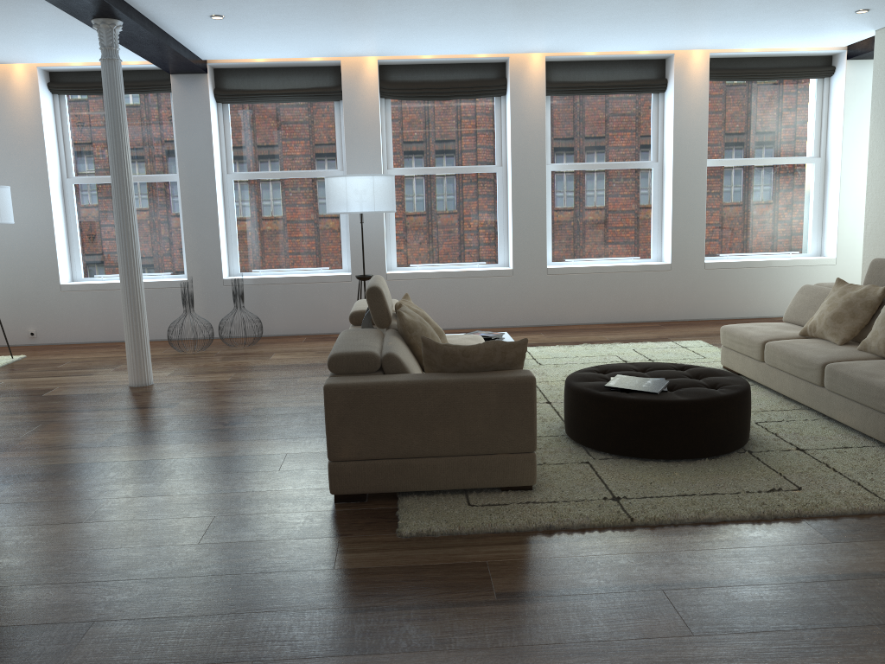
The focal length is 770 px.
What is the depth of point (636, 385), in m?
4.284
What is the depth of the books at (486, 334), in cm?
687.3
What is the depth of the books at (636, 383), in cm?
427.7
